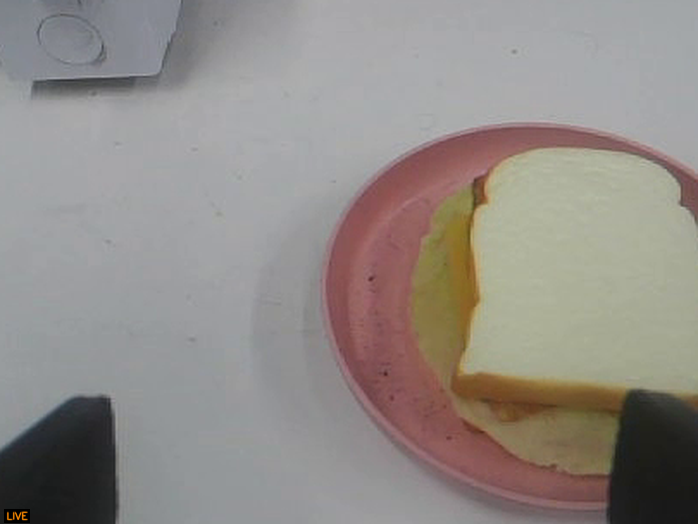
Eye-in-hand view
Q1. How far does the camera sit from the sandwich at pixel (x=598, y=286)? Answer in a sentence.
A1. In this image, the depth of the sandwich at pixel (x=598, y=286) is roughly 362 millimetres.

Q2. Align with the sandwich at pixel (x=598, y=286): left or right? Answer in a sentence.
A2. Compared with the jaws, the sandwich at pixel (x=598, y=286) is off to the right.

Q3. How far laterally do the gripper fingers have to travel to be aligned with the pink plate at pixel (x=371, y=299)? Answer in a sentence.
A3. The lateral offset of the pink plate at pixel (x=371, y=299) from the gripper fingertips is 10 millimetres right.

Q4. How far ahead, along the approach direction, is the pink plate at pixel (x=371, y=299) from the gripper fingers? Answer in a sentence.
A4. Only counting the approach direction, the pink plate at pixel (x=371, y=299) is forward of the fingertip plane by 278 millimetres.

